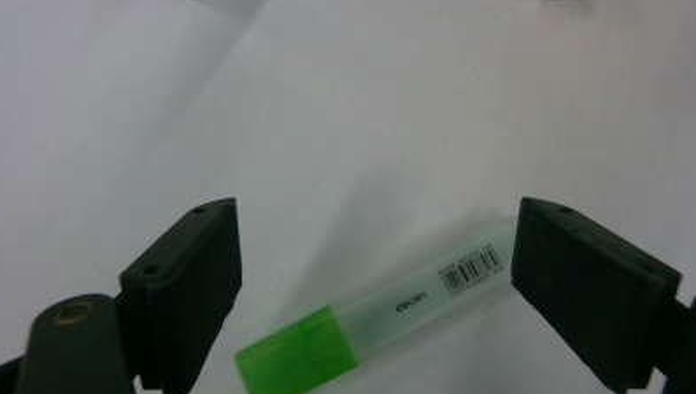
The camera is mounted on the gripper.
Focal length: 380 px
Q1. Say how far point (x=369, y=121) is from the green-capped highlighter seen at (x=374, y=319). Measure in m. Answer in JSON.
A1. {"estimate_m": 0.084}

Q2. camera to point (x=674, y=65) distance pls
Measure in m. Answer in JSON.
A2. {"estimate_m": 0.172}

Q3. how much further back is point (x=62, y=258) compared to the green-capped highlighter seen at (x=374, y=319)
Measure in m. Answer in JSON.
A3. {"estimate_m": 0.021}

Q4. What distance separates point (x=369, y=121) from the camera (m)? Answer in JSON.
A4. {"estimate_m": 0.168}

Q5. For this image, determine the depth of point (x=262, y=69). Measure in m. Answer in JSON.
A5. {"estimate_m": 0.174}

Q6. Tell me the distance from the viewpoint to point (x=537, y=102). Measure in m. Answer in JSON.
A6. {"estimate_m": 0.169}

